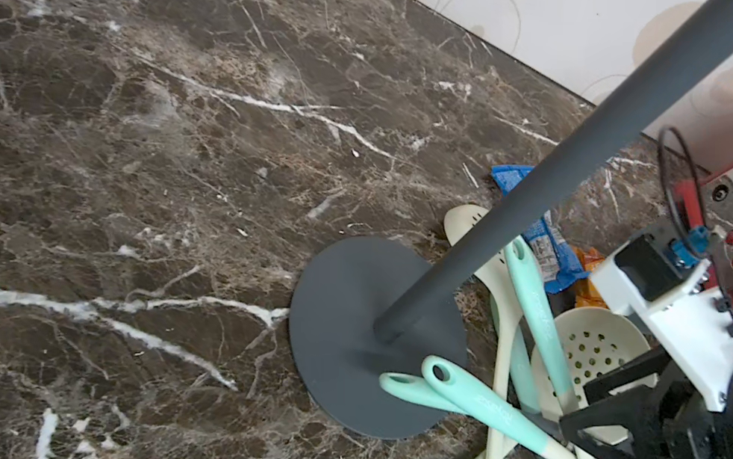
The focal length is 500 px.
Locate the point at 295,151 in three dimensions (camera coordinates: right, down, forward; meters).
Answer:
(-0.053, -0.055, 0.397)

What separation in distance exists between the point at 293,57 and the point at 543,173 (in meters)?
0.280

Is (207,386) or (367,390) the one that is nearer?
(207,386)

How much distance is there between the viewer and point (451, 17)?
0.604m

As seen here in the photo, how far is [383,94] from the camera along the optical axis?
0.467 meters

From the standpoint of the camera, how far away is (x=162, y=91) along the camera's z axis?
37.1 cm

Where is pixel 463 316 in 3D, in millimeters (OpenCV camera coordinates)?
(80, 67, 397)

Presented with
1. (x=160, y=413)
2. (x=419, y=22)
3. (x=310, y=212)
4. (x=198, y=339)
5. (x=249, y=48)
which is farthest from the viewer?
(x=419, y=22)

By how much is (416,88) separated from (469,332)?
229mm

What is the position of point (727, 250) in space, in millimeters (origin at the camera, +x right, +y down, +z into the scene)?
(404, 22, 523)

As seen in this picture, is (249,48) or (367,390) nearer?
(367,390)

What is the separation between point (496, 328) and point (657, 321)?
133 mm

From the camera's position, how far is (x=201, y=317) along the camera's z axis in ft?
1.030

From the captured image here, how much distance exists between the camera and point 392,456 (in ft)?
1.065

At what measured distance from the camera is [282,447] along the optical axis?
0.299 metres

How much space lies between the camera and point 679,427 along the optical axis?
236 mm

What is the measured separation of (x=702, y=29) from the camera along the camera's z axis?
0.164m

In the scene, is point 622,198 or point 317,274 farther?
point 622,198

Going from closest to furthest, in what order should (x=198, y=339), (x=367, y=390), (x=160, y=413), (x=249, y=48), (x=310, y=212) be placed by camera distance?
(x=160, y=413)
(x=198, y=339)
(x=367, y=390)
(x=310, y=212)
(x=249, y=48)

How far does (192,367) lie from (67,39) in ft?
0.731

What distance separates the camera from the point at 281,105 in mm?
411

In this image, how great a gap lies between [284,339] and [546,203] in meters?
0.187

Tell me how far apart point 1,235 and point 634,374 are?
38.6cm
